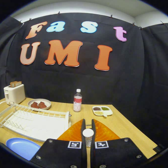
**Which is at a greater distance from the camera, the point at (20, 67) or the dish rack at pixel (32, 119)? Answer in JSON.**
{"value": "point at (20, 67)"}

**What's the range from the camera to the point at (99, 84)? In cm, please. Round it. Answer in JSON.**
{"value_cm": 79}

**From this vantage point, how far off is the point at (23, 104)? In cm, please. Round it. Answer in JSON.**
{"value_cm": 52}

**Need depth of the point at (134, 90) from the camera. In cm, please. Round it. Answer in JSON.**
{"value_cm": 77}

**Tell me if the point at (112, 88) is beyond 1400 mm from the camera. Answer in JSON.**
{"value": false}

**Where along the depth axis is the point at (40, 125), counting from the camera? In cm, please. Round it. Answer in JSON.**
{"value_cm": 34}

